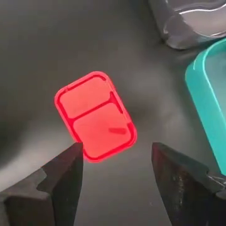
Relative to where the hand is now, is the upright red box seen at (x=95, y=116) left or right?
left

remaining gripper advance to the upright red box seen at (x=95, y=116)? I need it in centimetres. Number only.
5.2

